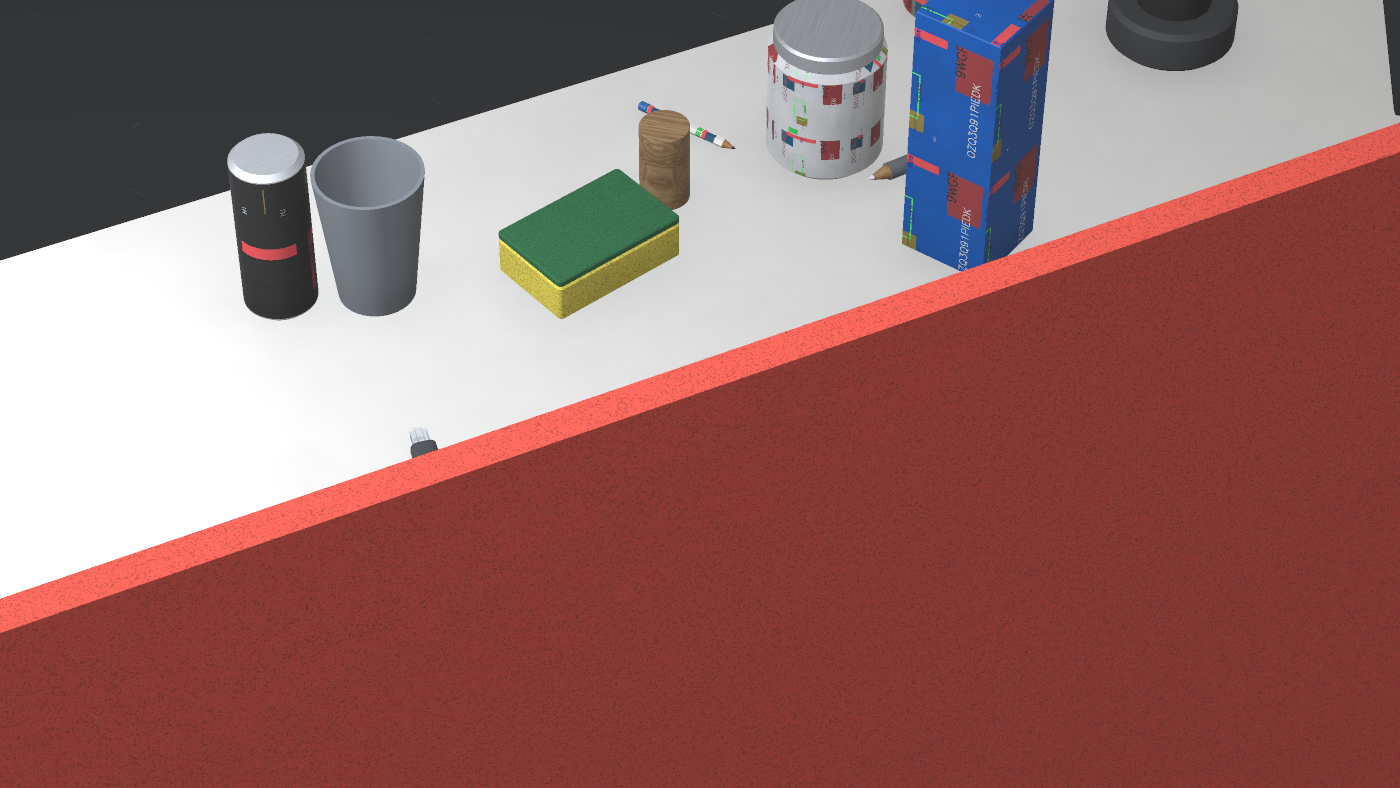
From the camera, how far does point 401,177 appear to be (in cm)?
237.9

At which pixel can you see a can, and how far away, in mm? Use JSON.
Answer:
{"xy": [273, 226], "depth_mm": 2327}

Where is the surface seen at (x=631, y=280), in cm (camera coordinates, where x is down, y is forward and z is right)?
(-8.1, 242.1, -4.9)

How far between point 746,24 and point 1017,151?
1598 mm

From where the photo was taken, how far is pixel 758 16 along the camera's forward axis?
3.957 meters

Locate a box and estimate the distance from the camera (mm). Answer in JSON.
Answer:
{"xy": [975, 127], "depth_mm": 2337}

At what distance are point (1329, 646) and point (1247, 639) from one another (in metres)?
0.074

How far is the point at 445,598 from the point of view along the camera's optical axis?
5.335ft

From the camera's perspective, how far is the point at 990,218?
2.389 m

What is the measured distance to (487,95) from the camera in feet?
12.629

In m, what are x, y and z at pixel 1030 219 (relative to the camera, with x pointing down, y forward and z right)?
(-0.126, 2.452, 0.240)

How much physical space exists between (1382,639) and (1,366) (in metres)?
0.967

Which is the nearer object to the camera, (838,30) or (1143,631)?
(1143,631)

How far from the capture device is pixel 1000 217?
2403 mm

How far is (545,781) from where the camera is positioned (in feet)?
5.756

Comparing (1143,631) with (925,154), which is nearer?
(1143,631)

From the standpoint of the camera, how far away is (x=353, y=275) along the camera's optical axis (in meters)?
2.367

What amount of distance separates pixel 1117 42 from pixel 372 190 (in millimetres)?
608

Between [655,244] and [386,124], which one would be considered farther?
[386,124]
